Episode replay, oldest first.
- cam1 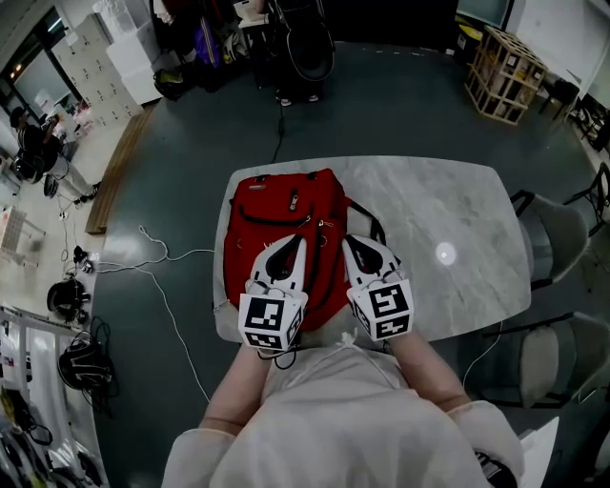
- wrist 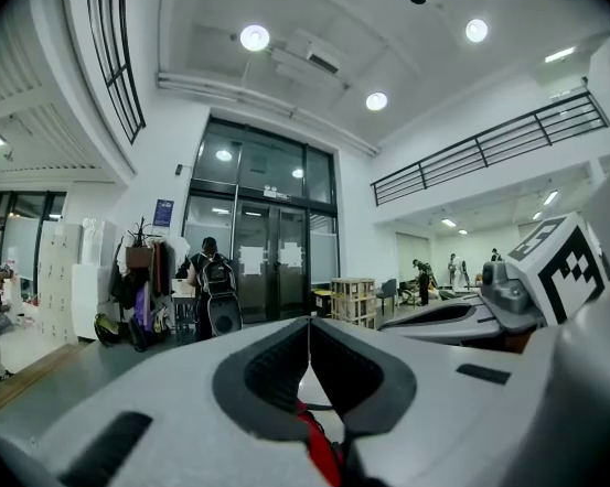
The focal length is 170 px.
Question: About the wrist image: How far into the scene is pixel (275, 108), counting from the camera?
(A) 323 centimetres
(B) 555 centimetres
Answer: (A)

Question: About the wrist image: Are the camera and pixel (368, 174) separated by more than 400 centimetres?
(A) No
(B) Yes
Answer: (B)

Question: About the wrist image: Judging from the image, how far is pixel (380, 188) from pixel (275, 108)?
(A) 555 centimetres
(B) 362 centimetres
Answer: (B)

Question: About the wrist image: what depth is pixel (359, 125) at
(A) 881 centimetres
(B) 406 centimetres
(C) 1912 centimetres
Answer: (B)

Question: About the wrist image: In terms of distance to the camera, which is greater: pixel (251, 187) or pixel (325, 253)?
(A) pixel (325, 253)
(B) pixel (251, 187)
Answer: (A)

